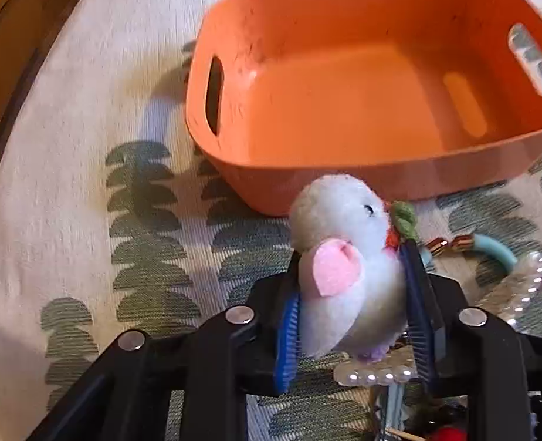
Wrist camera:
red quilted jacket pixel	no red quilted jacket visible
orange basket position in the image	(x=383, y=86)
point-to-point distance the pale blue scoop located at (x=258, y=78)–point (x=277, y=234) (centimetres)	pale blue scoop not found
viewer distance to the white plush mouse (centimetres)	9.3
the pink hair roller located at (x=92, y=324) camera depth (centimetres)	not in view
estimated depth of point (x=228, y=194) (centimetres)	20.8
